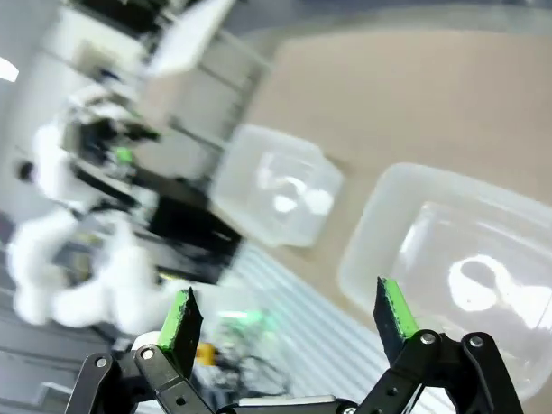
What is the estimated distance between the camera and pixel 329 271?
0.61 m

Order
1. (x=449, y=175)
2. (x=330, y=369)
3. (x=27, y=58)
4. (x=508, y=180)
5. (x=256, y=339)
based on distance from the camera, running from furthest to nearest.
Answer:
1. (x=27, y=58)
2. (x=256, y=339)
3. (x=330, y=369)
4. (x=449, y=175)
5. (x=508, y=180)

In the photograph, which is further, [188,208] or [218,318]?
[188,208]

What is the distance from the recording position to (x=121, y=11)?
3.84 metres

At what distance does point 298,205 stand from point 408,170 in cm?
31.2

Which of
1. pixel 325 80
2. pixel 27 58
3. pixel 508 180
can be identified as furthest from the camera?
pixel 27 58

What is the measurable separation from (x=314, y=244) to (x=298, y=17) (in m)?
2.82

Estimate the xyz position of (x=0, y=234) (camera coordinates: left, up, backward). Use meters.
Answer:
(4.172, -0.393, -3.686)

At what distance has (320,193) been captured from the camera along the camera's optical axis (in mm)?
660

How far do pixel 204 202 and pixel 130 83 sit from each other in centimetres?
320.5

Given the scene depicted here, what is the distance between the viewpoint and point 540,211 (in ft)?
1.14

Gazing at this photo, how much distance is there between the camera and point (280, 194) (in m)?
0.78

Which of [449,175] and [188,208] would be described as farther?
[188,208]

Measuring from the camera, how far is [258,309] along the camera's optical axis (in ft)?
3.08

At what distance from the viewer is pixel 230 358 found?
0.93m

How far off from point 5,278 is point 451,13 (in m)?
5.41

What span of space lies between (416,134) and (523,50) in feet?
0.89

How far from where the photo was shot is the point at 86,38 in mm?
3845

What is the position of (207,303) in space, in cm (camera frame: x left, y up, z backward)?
(19.5, -27.6, -89.8)

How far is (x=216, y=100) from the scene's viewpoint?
317.1 centimetres

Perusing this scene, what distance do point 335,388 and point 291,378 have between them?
0.14m

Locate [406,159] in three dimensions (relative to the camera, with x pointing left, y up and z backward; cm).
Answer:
(-23.1, 8.6, -54.9)

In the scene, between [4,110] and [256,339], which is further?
[4,110]
